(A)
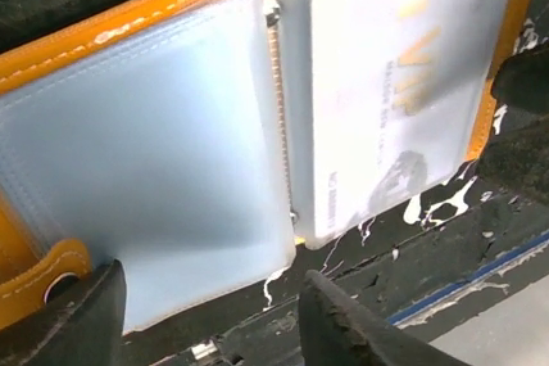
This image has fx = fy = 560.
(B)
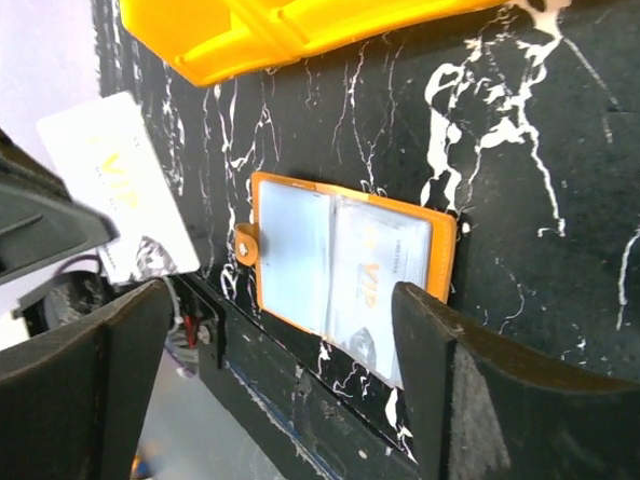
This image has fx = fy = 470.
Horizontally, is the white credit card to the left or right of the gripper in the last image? left
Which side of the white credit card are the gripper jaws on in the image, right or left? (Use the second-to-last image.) left
